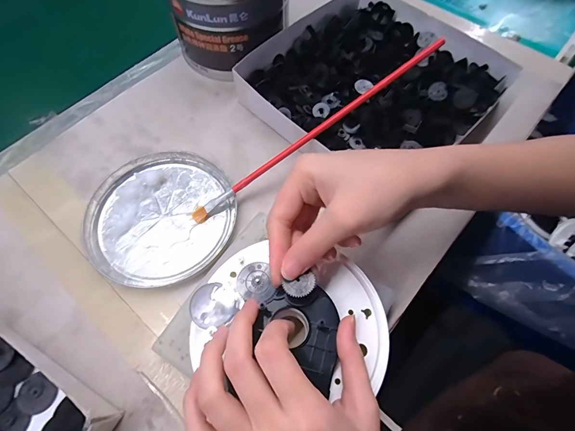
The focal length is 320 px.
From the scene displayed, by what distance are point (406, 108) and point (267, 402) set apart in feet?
0.95

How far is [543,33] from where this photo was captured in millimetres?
395

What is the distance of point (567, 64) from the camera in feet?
1.21

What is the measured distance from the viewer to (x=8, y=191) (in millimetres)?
302

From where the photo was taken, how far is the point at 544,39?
39.1cm

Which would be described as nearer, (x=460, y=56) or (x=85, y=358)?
(x=85, y=358)

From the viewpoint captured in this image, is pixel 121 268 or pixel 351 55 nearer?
pixel 121 268

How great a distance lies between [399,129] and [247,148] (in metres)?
0.15

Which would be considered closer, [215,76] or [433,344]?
[215,76]

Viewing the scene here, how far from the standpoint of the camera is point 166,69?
0.37 metres

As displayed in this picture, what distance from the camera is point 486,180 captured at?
20.3 centimetres

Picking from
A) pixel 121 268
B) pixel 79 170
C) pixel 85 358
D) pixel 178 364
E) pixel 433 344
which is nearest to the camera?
pixel 178 364

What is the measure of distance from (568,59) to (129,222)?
1.663 ft

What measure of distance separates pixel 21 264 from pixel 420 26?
45.7 centimetres

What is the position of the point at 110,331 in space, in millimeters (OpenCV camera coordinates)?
(-136, 89, 248)

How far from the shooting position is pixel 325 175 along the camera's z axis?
7.24 inches

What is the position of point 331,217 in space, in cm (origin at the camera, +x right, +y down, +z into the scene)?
(2.4, 0.1, 17.6)

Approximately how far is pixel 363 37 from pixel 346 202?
259mm

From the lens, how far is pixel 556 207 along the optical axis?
241 millimetres

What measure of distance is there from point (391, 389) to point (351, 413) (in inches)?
9.67

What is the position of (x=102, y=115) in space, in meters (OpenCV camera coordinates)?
(-0.195, -0.106, 0.342)

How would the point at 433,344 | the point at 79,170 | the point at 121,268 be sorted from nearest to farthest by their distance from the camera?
the point at 121,268 → the point at 79,170 → the point at 433,344

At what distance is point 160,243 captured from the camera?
28.0cm
